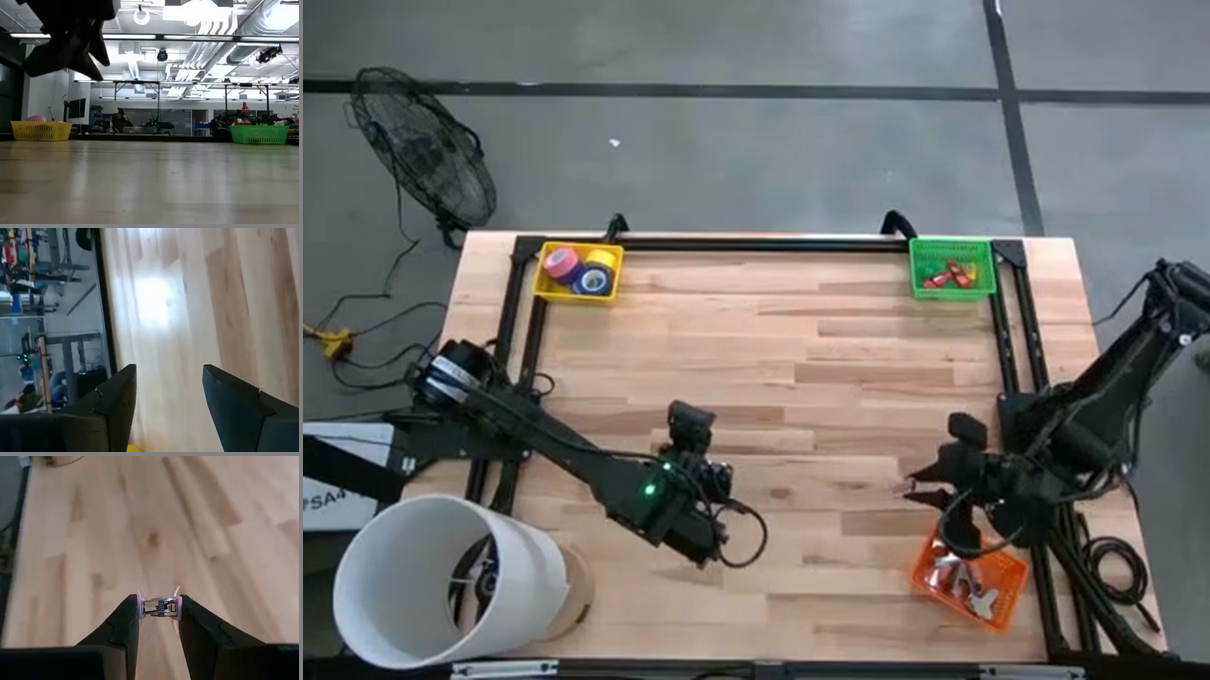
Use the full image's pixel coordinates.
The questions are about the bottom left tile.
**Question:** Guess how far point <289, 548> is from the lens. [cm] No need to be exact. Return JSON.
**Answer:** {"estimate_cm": 31}

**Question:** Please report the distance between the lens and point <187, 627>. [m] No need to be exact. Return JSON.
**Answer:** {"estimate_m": 0.09}

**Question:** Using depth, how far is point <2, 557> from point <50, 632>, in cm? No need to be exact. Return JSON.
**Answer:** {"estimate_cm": 18}

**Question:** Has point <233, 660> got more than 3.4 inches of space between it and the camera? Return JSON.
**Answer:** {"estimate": false}

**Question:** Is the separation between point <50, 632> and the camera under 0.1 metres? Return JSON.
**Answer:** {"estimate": false}

